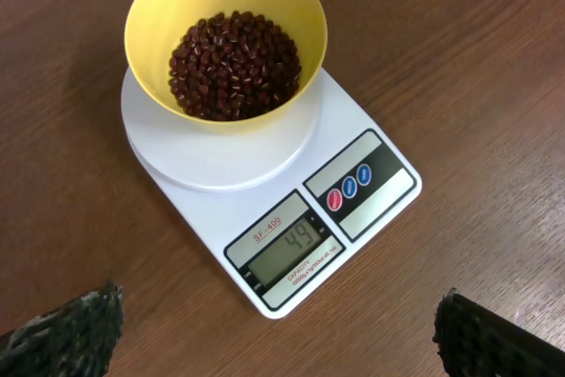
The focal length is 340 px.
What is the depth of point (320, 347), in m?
0.241
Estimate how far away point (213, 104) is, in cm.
22.9
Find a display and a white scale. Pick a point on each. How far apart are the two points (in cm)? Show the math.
Display: at (278, 258), depth: about 23.6 cm
White scale: at (288, 192), depth: about 24.2 cm
Difference across the image: about 4.6 cm
Depth difference = 24.2 - 23.6 = 0.6 cm
Straight-line distance = sqrt(difference across the image^2 + depth difference^2) = sqrt(4.6^2 + 0.6^2) = 4.6 cm
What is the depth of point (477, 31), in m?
0.299
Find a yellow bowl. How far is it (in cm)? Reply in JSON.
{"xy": [160, 20], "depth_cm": 21.9}
